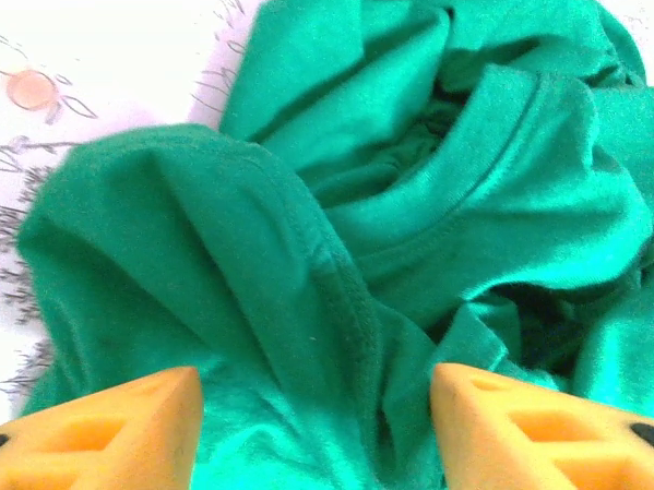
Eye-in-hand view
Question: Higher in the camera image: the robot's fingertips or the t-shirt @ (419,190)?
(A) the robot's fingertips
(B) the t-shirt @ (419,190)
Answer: B

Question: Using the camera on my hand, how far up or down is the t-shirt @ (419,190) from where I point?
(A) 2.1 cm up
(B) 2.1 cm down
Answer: A

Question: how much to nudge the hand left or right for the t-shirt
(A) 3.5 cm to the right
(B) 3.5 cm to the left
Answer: A

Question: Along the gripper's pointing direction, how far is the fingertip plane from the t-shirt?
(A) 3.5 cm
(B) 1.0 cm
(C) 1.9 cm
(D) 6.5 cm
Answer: D

